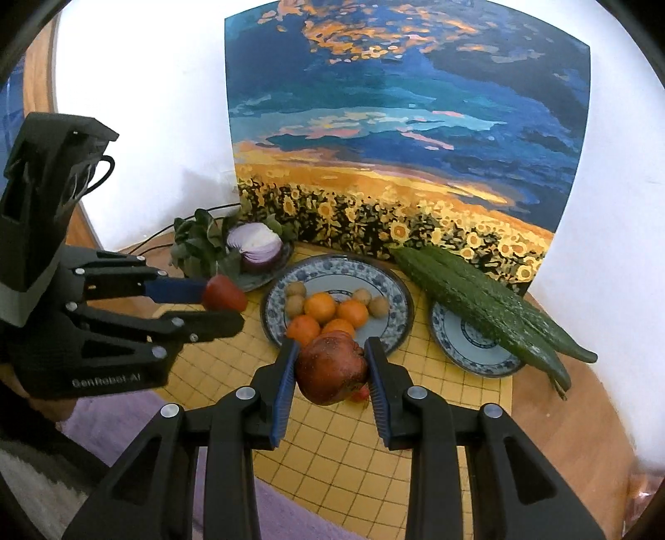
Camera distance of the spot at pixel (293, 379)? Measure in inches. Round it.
4 in
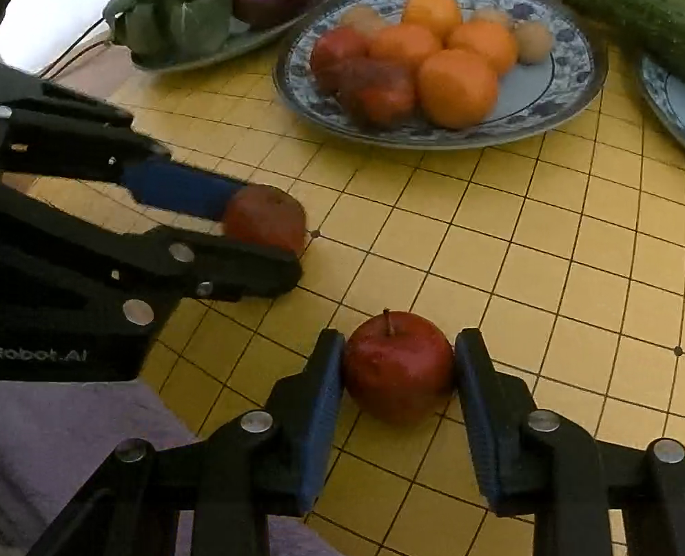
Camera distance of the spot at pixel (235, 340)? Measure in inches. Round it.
6 in
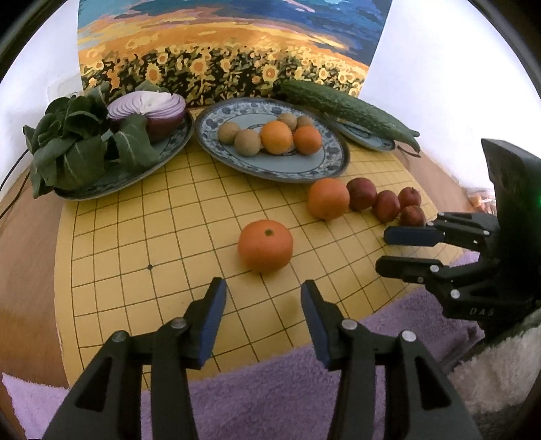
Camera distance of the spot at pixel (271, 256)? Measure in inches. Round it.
5 in
